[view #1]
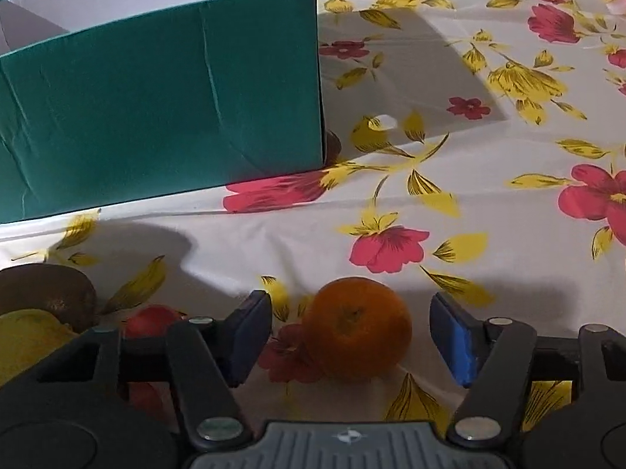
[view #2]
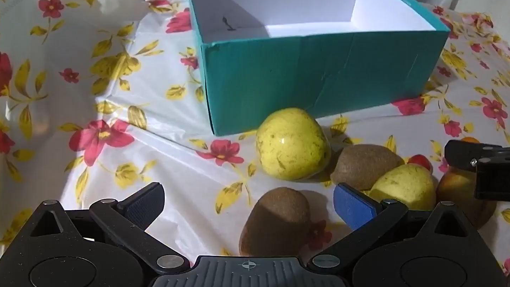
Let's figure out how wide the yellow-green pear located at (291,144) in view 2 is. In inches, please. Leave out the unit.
2.2
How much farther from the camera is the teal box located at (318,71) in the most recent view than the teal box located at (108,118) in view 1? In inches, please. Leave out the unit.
1.4
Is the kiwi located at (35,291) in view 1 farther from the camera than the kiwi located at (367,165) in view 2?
No.
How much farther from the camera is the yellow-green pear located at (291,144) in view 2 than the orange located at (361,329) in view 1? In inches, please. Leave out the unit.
2.0
